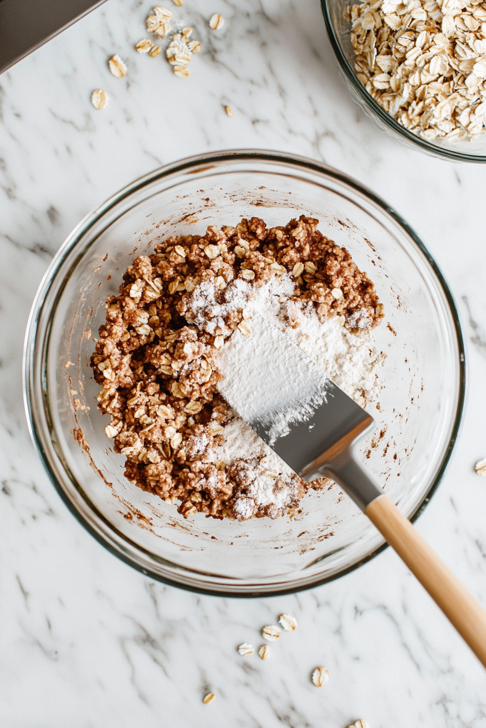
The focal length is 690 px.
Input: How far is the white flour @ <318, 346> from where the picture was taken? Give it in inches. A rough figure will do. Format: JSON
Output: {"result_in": 15}
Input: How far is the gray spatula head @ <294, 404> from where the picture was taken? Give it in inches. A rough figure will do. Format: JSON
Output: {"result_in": 14}
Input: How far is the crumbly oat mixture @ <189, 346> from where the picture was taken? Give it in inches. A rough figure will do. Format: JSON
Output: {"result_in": 14}
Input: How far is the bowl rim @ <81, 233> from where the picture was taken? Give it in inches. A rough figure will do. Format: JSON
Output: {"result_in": 15}
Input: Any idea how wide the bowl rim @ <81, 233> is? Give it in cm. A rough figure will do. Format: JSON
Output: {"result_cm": 24}
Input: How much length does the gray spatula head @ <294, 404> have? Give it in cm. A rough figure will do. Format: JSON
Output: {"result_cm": 11}
